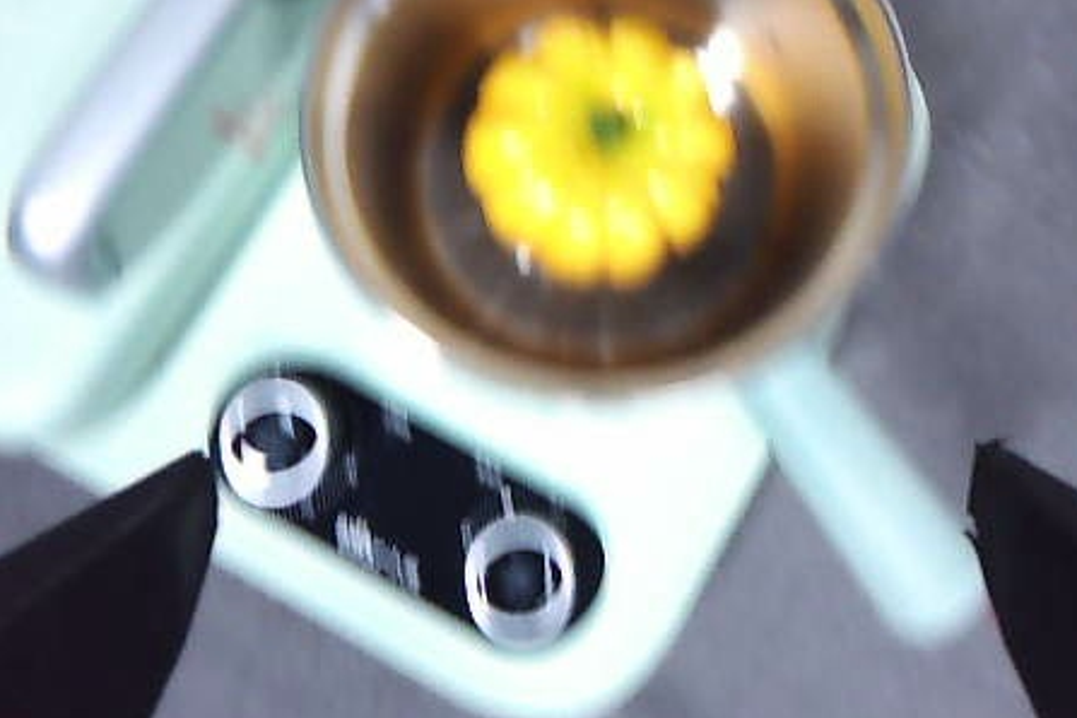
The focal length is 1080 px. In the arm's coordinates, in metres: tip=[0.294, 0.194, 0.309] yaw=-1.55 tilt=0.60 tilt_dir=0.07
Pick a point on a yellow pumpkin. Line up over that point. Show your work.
Yellow pumpkin: pixel (598, 143)
Where the gripper would land: (610, 478)
Error right in the image ≈ -0.003 m
Error up in the image ≈ 0.093 m
Image right, in the arm's axes = (cos(yaw), sin(yaw)) = (cos(-1.55), sin(-1.55)) = (0.021, -1.000)
Image up, in the arm's axes = (-sin(yaw), cos(yaw)) = (1.000, 0.021)
Move = error right × image right + error up × image up = -0.003 × (0.021, -1.000) + 0.093 × (1.000, 0.021) = (0.093, 0.005) m
New position = tip + move = (0.294, 0.194) + (0.093, 0.005) = (0.387, 0.199) m
Distance to move = √(0.093² + 0.005²) = 0.093 m
Lined up already (within 0.02 m)? 0.093 ≥ 0.02, so no
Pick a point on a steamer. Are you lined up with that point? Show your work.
Steamer: pixel (439, 239)
Where the gripper would land: (610, 478)
Error right in the image ≈ -0.050 m
Error up in the image ≈ 0.067 m
Image right, in the arm's axes = (cos(yaw), sin(yaw)) = (cos(-1.55), sin(-1.55)) = (0.021, -1.000)
Image up, in the arm's axes = (-sin(yaw), cos(yaw)) = (1.000, 0.021)
Move = error right × image right + error up × image up = -0.050 × (0.021, -1.000) + 0.067 × (1.000, 0.021) = (0.066, 0.051) m
New position = tip + move = (0.294, 0.194) + (0.066, 0.051) = (0.360, 0.245) m
Distance to move = √(0.066² + 0.051²) = 0.083 m
Lined up (within 0.02 m)? 0.083 ≥ 0.02, so no
